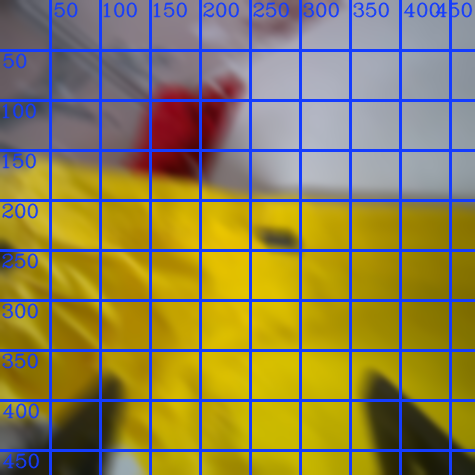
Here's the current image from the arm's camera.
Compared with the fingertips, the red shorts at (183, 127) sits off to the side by 9.3 cm left.
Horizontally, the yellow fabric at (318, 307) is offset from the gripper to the right.
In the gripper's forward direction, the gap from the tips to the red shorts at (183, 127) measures 39.5 cm.
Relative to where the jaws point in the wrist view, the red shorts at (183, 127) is 3.7 cm up.
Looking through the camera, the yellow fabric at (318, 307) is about 20.2 cm away.
